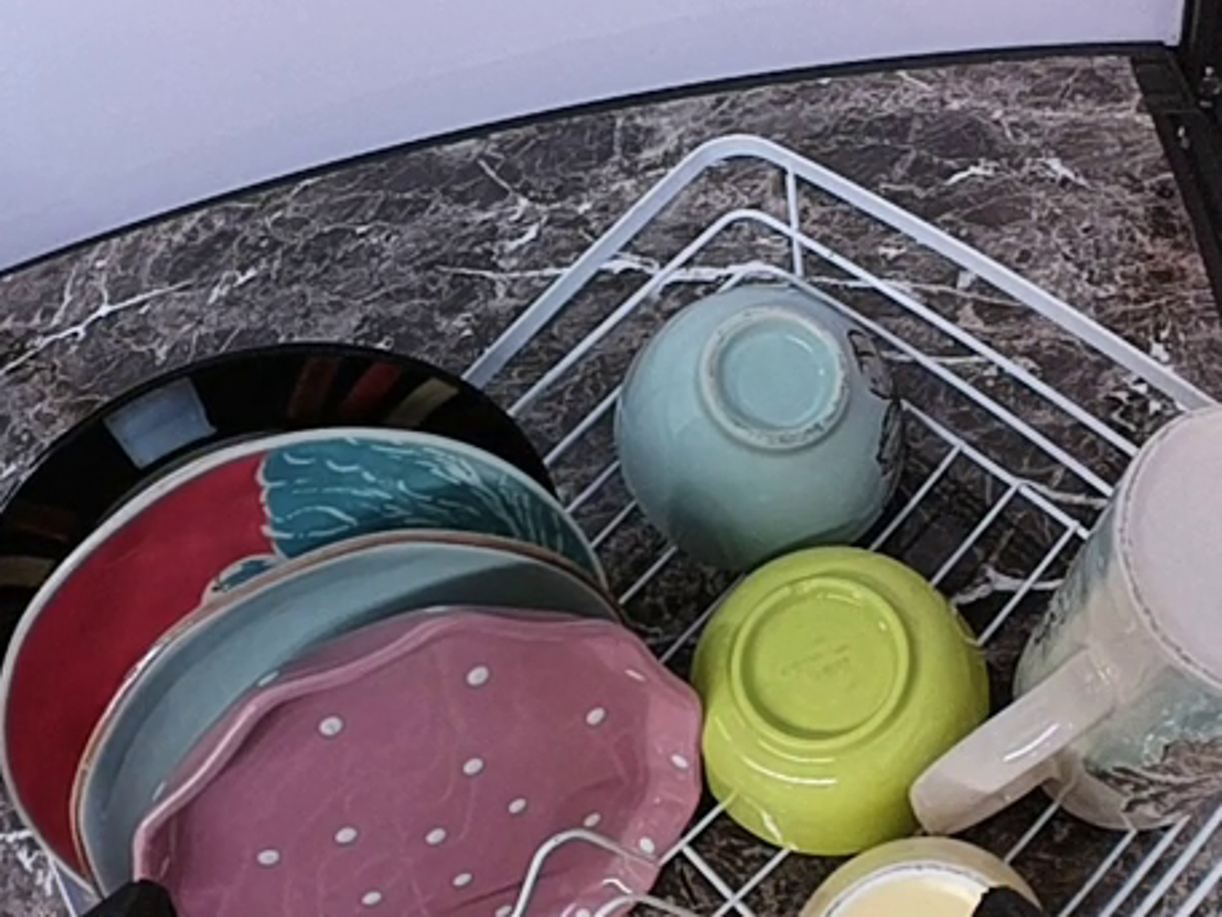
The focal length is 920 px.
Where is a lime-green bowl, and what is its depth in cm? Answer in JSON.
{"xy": [834, 701], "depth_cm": 27.7}
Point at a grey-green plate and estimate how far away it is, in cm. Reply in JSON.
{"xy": [274, 620], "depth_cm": 22.7}
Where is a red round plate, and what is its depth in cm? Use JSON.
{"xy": [113, 620], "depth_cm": 23.1}
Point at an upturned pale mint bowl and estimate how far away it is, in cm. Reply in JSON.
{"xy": [767, 416], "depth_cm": 31.1}
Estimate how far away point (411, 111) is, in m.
0.605
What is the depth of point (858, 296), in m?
0.425
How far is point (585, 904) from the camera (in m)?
0.319
